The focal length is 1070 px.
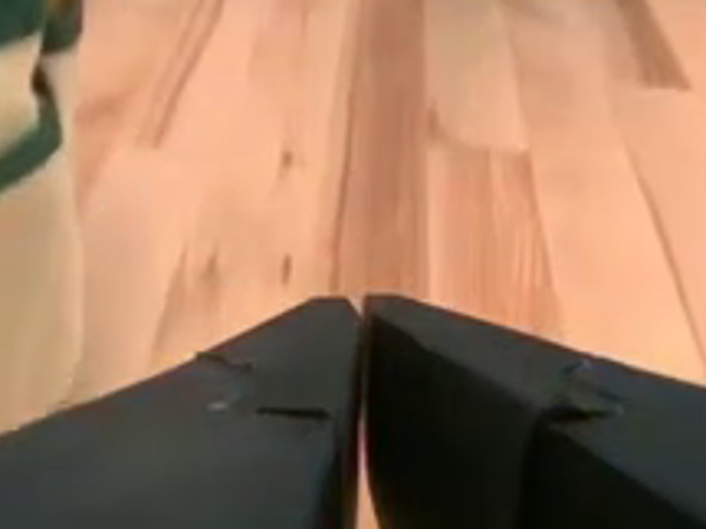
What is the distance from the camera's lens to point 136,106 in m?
0.470

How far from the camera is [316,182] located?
16.94 inches

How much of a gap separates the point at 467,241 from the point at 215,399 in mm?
341

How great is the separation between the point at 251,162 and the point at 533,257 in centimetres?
12.1

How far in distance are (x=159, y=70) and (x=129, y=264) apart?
0.524 ft

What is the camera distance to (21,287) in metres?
0.268

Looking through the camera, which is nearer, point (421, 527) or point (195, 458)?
point (195, 458)

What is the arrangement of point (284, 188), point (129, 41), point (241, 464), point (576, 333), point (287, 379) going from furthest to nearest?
point (129, 41) > point (284, 188) > point (576, 333) > point (287, 379) > point (241, 464)

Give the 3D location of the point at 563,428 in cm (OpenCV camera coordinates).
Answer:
(1.2, 0.9, 6.4)

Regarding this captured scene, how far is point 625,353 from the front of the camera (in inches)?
14.17

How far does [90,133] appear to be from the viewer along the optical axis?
447mm

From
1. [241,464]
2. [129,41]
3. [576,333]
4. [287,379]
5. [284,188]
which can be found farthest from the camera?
[129,41]

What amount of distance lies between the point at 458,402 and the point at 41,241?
204 millimetres

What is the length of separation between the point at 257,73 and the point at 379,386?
0.435 metres

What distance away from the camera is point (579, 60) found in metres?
0.553

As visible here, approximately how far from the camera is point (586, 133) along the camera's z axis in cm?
48.6

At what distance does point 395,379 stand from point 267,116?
1.294 feet

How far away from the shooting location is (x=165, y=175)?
0.424 m

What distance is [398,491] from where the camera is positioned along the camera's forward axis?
87 millimetres

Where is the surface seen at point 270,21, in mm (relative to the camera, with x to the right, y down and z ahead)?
(-45, -131, 562)

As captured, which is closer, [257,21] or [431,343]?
[431,343]

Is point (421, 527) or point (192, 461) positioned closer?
point (192, 461)

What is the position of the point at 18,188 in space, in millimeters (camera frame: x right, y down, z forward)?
(-81, -18, 249)
